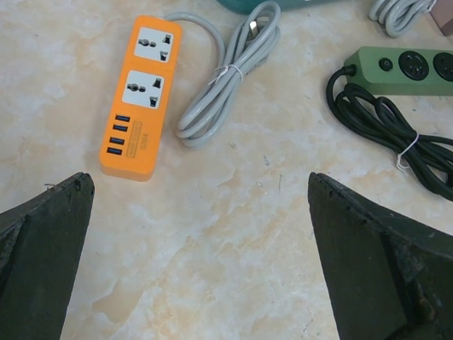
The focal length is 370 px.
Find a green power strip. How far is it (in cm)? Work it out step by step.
Location: (397, 71)
Edges: (446, 95), (447, 50)
Apparent size = √((447 - 446)² + (95 - 50)²) = 45 px
True size ≈ 5.1 cm
Distance = focal length × true size / apparent size = 370 × 5.1 / 45 = 41.9 cm
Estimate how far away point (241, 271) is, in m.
0.33
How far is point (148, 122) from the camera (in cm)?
33.2
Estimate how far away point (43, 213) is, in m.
0.10
